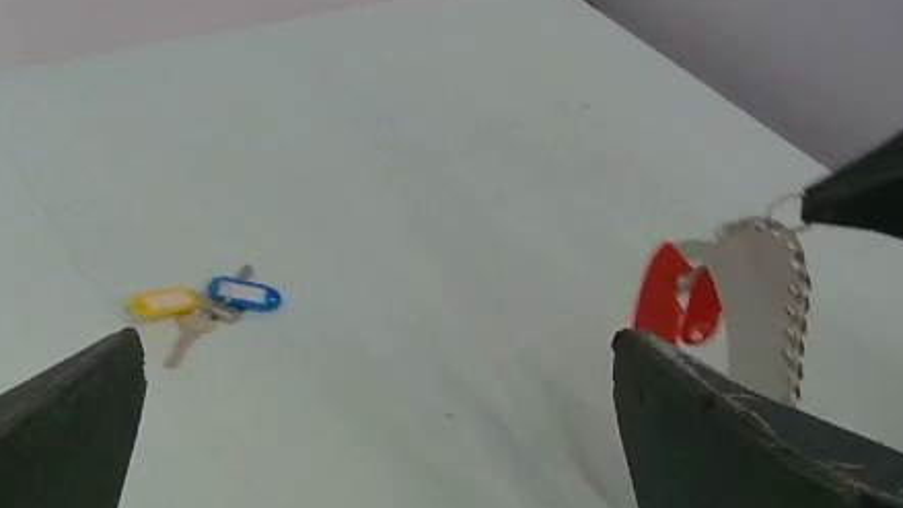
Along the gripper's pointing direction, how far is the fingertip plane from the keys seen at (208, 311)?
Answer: Close to 0.219 m.
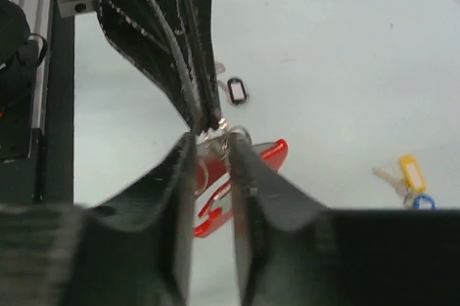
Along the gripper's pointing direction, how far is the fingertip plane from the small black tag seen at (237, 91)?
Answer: Close to 0.260 m.
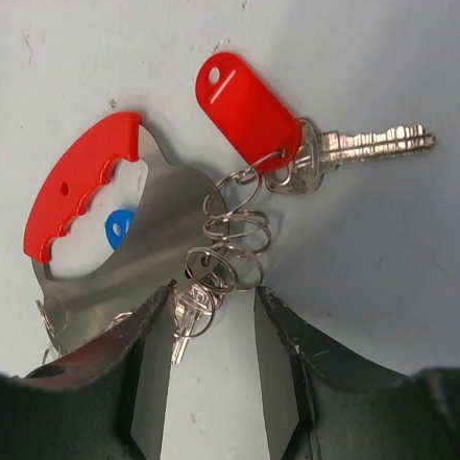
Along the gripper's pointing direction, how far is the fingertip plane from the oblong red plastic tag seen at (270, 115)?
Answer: Close to 0.037 m.
